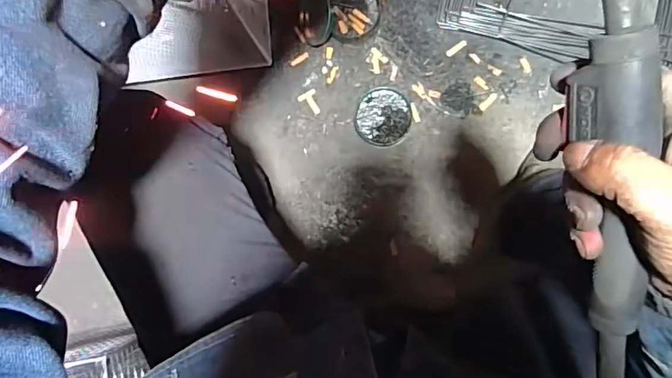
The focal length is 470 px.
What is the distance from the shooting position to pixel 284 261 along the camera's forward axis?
48.6cm

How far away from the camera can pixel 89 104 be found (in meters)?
0.213

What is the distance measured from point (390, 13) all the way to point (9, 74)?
703mm

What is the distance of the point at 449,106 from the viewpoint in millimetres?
804

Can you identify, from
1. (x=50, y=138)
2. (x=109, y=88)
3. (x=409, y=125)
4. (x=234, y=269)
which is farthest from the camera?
(x=409, y=125)

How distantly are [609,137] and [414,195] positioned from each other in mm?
596

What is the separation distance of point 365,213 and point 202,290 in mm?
449

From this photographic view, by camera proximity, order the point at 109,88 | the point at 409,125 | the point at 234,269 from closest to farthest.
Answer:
the point at 109,88
the point at 234,269
the point at 409,125

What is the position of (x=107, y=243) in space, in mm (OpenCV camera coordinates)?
(-209, 50, 431)

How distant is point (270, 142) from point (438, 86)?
1.010 ft

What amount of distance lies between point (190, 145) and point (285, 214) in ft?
1.428

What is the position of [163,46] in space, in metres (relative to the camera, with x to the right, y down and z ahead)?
(-0.278, -0.230, 0.758)

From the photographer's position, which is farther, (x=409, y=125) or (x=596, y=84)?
(x=409, y=125)

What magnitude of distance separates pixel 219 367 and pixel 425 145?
2.004 feet

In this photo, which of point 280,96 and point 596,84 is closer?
point 596,84

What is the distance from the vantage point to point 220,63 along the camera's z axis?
77.6 centimetres

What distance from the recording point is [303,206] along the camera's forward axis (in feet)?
2.732

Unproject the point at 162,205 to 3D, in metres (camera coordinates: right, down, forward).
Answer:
(-0.142, 0.013, 0.386)

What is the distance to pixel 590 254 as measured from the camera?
0.244 m

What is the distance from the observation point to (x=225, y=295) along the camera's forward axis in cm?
42.7

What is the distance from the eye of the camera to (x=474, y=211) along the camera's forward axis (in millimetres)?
804

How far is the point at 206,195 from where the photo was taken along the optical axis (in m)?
0.412

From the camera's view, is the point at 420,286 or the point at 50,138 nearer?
the point at 50,138
